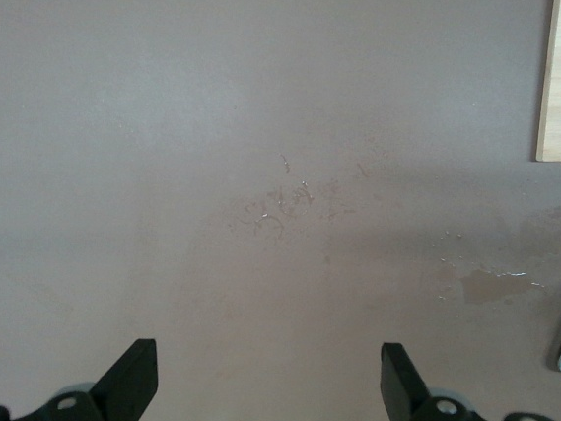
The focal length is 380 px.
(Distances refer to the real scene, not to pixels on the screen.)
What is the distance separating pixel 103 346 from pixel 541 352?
2.304 feet

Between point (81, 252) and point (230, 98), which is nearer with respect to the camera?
point (230, 98)

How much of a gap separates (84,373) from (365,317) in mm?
472

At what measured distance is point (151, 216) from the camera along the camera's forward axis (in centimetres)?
57.7

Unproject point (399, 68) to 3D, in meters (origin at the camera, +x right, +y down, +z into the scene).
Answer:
(0.162, -0.193, 0.515)

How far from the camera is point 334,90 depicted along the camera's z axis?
0.526 m

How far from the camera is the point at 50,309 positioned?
2.024 ft

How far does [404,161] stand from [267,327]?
32.8cm

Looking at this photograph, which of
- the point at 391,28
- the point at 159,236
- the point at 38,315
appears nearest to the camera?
the point at 391,28

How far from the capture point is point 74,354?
24.81 inches

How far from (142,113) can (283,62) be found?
21.1 centimetres

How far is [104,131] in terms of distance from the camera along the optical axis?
0.558 m

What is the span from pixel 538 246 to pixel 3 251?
0.815 meters

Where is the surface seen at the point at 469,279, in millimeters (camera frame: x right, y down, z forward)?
(286, 104, 563)

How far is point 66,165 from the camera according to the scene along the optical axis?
0.571m

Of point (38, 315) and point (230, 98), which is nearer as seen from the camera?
point (230, 98)

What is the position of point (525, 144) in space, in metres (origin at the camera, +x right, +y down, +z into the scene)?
(0.344, -0.093, 0.522)

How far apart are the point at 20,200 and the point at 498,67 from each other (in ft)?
2.340

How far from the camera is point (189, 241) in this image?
58.1cm

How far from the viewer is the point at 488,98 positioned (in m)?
0.514

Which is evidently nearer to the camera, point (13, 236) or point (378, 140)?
point (378, 140)

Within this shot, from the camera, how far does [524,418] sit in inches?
3.75

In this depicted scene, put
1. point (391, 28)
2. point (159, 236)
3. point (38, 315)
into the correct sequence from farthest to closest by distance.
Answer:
point (38, 315)
point (159, 236)
point (391, 28)
